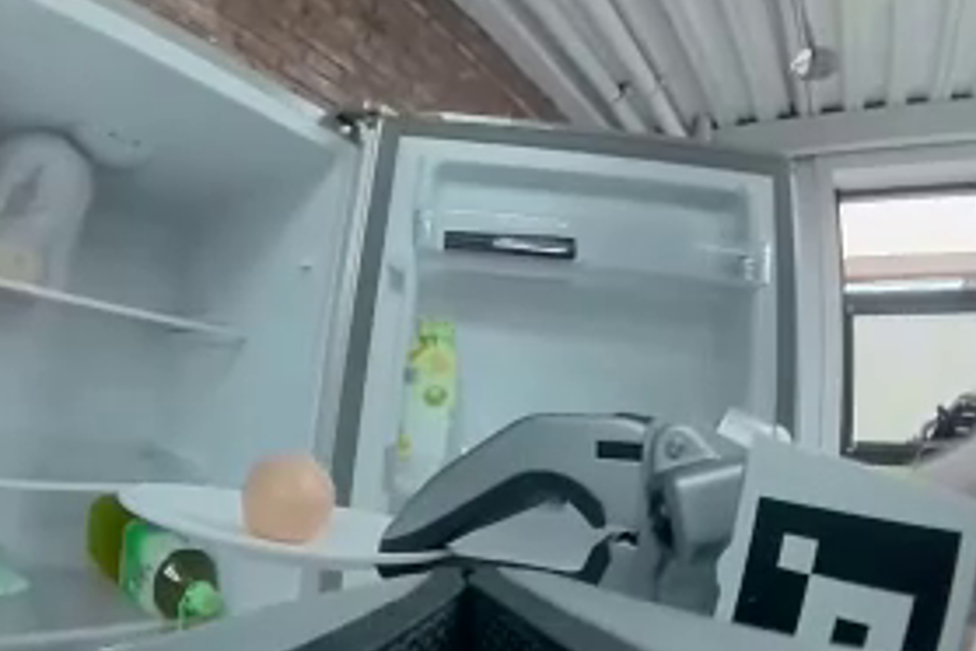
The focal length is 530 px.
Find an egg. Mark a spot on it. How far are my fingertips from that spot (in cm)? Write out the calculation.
Where the fingertips would meet: at (518, 558), depth: about 11.0 cm
Egg: at (285, 491), depth: about 20.5 cm
Forward = object depth - fingertip depth = 20.5 - 11.0 = 9.5 cm
Right of the fingertips: about -9.0 cm
Down from the fingertips: about 2.0 cm
Total distance = sqrt(forward^2 + right^2 + down^2) = sqrt(9.5^2 + (-9.0)^2 + 2.0^2) = 13.2 cm
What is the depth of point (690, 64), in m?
2.699
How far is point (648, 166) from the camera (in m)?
0.554
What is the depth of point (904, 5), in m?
1.939
